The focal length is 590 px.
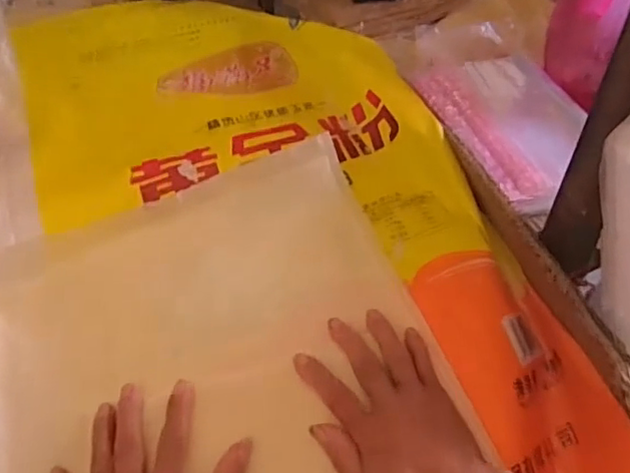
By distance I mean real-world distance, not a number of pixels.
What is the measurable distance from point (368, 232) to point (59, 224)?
277 millimetres

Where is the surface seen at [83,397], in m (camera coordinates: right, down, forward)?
(-0.172, 0.117, 0.493)

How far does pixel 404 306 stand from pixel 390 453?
4.91 inches

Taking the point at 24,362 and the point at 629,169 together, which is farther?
the point at 24,362

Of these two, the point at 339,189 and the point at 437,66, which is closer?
the point at 339,189

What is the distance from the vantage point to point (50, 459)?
1.520 feet

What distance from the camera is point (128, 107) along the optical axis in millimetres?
652

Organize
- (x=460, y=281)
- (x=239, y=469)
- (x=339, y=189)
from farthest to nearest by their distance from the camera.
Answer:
1. (x=339, y=189)
2. (x=460, y=281)
3. (x=239, y=469)

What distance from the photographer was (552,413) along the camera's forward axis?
492 millimetres

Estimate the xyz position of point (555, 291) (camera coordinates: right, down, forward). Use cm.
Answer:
(19.1, 4.2, 45.8)

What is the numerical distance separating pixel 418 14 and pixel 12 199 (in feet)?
1.643

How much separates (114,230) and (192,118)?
0.493 feet

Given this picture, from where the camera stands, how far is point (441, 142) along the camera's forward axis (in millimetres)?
568

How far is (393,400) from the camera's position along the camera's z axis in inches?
17.26

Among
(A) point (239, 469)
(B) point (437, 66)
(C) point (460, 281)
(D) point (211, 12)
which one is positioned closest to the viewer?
(A) point (239, 469)

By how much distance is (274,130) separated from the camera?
63.0 cm

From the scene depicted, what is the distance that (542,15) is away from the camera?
2.284ft

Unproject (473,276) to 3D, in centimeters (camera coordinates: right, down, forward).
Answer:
(13.6, 3.2, 50.0)

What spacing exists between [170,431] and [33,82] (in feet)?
1.430

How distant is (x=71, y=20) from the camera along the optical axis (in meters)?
0.776

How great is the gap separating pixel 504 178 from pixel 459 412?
8.48 inches

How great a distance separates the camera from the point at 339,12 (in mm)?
756

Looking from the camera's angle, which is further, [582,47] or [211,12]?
[211,12]
